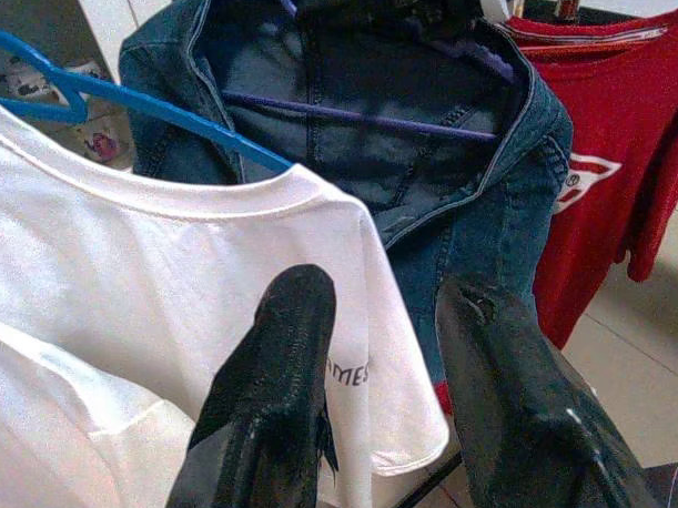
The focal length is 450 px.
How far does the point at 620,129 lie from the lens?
464 millimetres

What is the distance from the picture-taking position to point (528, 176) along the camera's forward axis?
316 mm

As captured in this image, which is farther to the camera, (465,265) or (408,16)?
(465,265)

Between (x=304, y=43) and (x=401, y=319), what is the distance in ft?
0.641

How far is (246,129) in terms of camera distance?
332 mm

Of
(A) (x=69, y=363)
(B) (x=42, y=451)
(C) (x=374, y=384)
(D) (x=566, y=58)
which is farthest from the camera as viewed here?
(D) (x=566, y=58)

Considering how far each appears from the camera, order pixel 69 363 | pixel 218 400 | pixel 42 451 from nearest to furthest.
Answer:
pixel 218 400
pixel 69 363
pixel 42 451

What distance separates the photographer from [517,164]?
31.5 centimetres

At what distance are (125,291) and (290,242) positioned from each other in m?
0.122

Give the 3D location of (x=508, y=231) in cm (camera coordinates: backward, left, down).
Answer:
(-33.9, -12.9, -1.7)

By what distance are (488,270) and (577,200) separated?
25.0 cm

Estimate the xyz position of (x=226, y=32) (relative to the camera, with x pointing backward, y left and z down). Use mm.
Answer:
(-295, 73, -145)

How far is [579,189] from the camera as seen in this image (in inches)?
20.35

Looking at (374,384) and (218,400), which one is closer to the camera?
(218,400)

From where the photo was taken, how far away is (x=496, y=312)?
77 mm

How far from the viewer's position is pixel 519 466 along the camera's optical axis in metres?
0.062

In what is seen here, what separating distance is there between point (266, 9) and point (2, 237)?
21.5 centimetres

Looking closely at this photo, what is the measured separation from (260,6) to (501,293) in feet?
0.908

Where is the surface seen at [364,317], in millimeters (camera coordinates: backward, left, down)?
(-271, -16, 39)

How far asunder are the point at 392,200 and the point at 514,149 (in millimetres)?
103

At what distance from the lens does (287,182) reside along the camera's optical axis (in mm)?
215

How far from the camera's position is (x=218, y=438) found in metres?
0.060

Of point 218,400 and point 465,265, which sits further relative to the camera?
point 465,265
